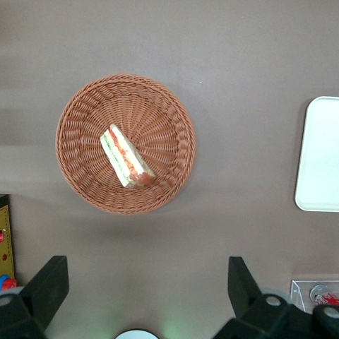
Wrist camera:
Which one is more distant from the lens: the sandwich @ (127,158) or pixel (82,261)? pixel (82,261)
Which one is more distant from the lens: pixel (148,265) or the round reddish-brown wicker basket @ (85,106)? pixel (148,265)
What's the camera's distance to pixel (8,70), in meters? 0.596 meters
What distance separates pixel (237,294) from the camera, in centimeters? 12.7 centimeters
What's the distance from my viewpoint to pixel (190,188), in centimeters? 64.6 centimeters
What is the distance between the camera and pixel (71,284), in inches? 27.0 inches
